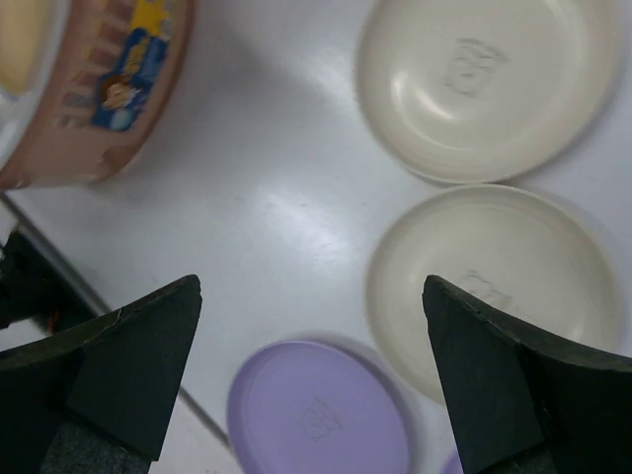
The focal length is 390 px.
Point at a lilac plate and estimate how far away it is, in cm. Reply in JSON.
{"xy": [310, 412], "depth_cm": 41.1}
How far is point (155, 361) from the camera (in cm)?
11.0
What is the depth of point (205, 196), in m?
0.439
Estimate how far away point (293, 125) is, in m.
0.392
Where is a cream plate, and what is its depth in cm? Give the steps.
Position in the image: (477, 89)
Edge pixels: (357, 91), (609, 91)
Size in pixels = 609 - 357 = 252 px
Real size ~ 19.6 cm
Depth = focal length * real size / size in pixels = 390 * 19.6 / 252 = 30.3 cm
